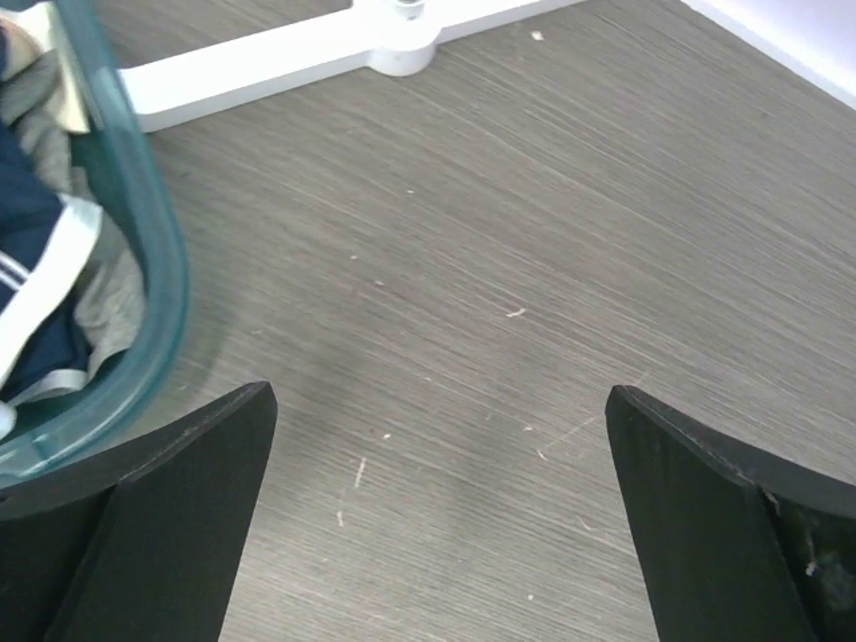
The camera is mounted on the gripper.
end effector to the teal bin at (70, 424) axial ... 0.030 m.
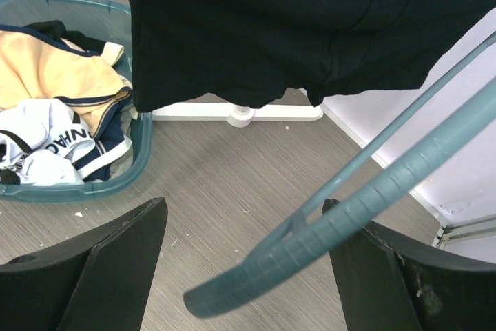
end effector to the fabric at (238, 49) axial ... 0.164 m.
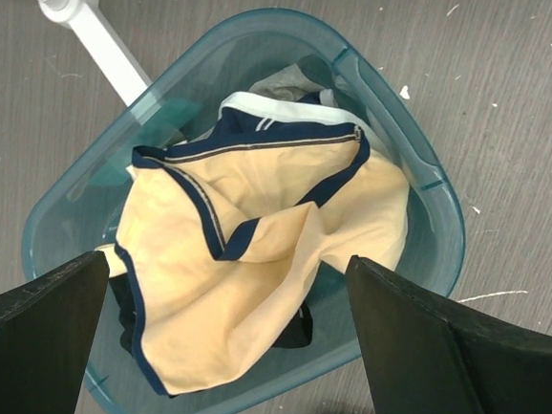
end effector to the teal basket at (265, 39) axial ... 0.198 m.
